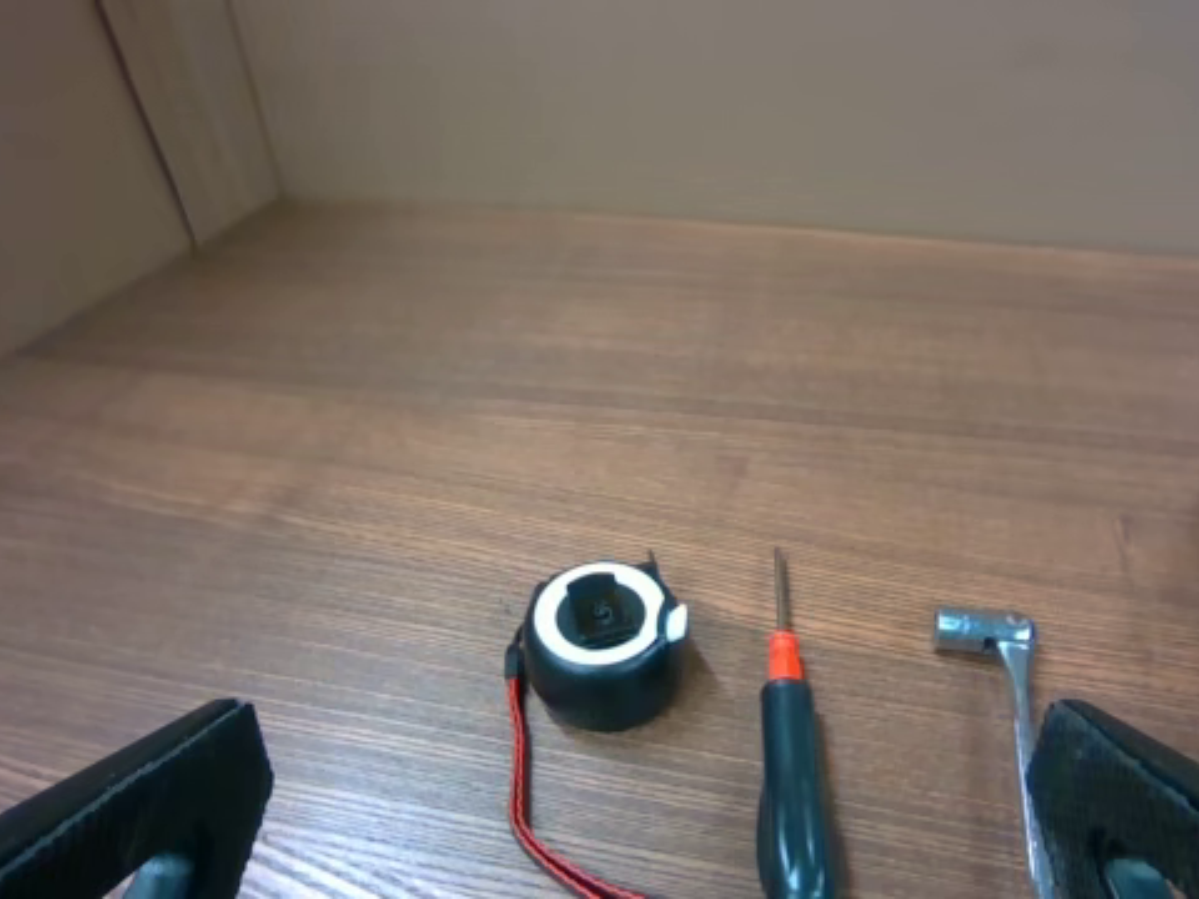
What gripper opening do I need for the round black tape reel? Roughly is fine.
Answer: 2 inches
For this photo, is the screwdriver or the round black tape reel closer to the camera?
Answer: The screwdriver
